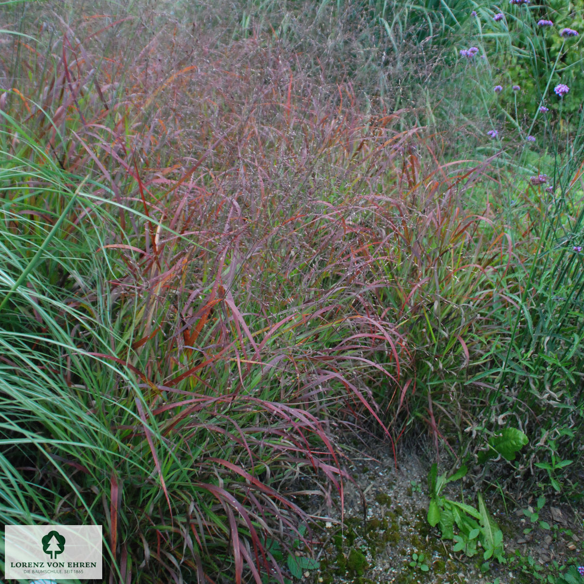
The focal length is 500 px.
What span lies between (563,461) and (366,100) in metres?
2.30

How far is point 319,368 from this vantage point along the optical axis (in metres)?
1.78

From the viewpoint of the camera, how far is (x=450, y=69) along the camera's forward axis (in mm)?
3582

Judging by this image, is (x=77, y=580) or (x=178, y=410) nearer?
(x=77, y=580)

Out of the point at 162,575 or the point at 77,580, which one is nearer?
the point at 77,580

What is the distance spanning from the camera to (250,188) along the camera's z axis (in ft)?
5.93

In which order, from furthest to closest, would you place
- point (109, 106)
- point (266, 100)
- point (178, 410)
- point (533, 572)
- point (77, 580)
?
point (266, 100) > point (109, 106) > point (533, 572) > point (178, 410) > point (77, 580)

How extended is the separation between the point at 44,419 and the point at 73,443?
14cm

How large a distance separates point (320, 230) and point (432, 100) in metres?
1.65

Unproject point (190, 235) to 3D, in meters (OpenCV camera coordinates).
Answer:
(-0.36, -0.20, 1.79)

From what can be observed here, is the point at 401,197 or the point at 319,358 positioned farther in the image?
the point at 401,197

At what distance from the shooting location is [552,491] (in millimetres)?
1979

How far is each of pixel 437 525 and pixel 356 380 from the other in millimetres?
623

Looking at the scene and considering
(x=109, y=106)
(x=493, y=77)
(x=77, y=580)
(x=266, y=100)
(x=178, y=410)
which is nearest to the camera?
(x=77, y=580)

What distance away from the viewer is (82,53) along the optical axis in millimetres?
2131

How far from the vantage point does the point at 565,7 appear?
4.99 m

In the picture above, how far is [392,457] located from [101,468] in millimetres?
1211

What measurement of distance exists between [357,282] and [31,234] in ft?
3.81

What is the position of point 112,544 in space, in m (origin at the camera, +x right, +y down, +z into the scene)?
(-0.43, 0.60, 1.20)

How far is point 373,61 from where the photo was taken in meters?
3.20

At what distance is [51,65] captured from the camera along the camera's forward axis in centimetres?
227

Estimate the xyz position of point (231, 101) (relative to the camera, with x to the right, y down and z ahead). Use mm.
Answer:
(-303, -950, 2510)

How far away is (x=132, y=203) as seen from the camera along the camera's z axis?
1921 millimetres
